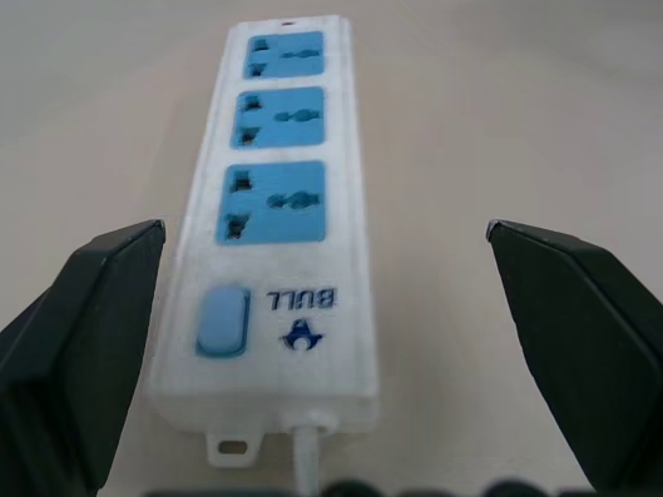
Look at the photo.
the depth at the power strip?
Roughly 11cm from the viewpoint.
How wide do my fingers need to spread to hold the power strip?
The power strip: about 5cm.
